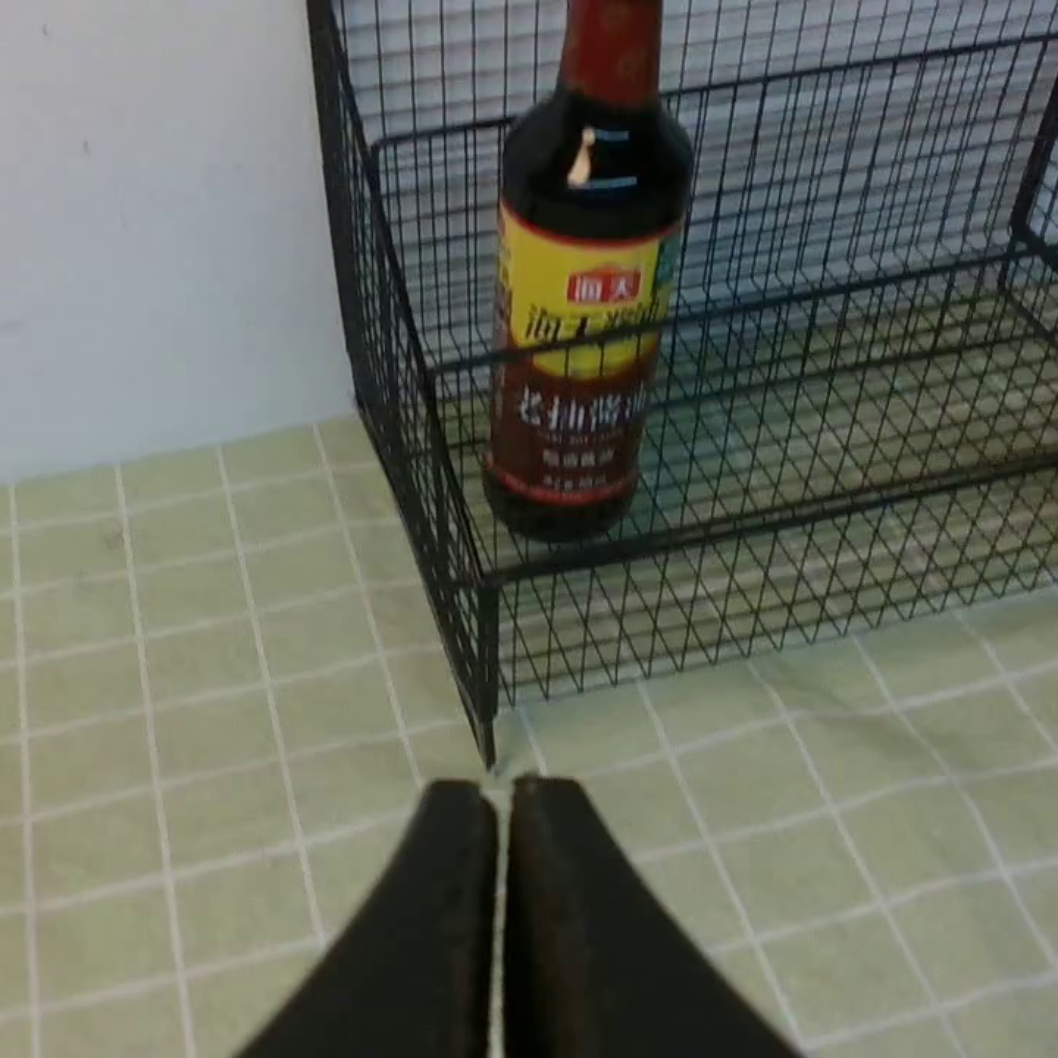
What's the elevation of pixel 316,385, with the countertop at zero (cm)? Its height is 2 centimetres.
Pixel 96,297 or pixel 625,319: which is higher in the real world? It's pixel 625,319.
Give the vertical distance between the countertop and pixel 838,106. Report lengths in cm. It's 13 centimetres up.
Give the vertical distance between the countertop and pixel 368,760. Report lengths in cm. It's 0 centimetres up.
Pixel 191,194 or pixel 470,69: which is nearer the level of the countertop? Pixel 191,194 is lower.
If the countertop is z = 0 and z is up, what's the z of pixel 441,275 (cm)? Its height is 8 centimetres.
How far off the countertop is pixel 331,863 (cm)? Its height is 0 centimetres.
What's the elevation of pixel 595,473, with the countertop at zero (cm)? Its height is 9 centimetres.
